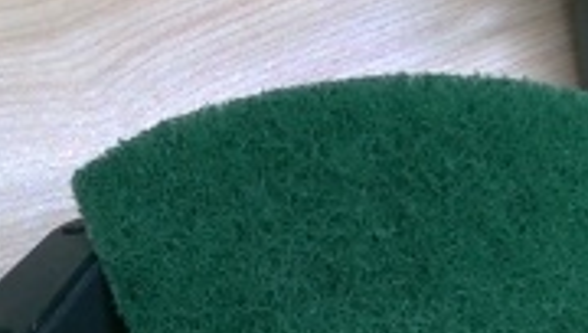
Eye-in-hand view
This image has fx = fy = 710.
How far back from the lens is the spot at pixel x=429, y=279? Somewhere near 7.2 centimetres.
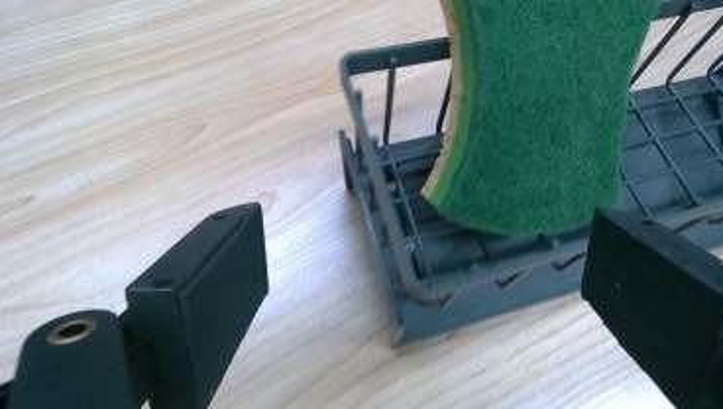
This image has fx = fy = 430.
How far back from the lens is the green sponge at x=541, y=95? Somewhere near 14.3 centimetres.
